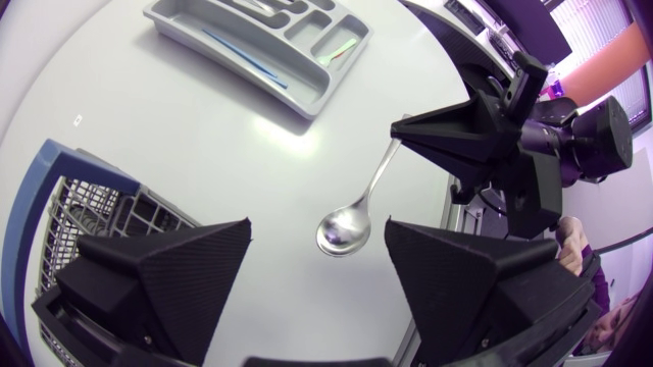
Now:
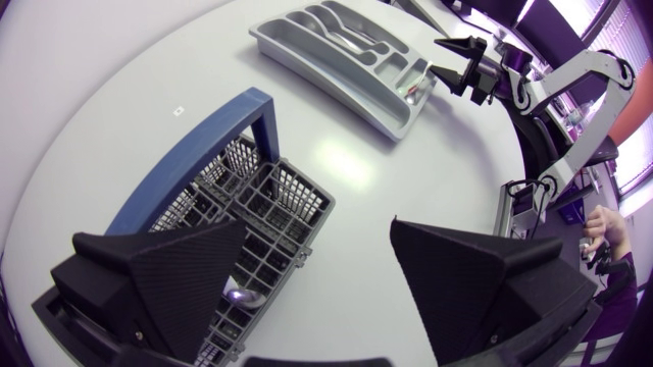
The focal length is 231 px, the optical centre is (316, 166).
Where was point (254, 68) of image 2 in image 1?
[154, 55]
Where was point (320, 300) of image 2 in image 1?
[242, 312]
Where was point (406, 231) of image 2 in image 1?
on the gripper
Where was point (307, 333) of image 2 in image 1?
[238, 346]
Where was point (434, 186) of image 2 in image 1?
[364, 165]
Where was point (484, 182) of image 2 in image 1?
hidden
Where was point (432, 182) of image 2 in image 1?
[361, 162]
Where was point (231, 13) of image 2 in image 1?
out of view
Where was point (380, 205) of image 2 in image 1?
[295, 198]
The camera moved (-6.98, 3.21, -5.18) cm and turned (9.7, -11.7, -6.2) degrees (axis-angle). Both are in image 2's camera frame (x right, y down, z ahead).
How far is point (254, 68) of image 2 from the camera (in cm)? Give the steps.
In image 1: (154, 55)
Lens distortion: too large to triangulate
Depth: about 41.4 cm
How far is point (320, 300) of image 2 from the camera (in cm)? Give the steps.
In image 1: (242, 312)
Lens distortion: too large to triangulate
Depth: about 26.4 cm
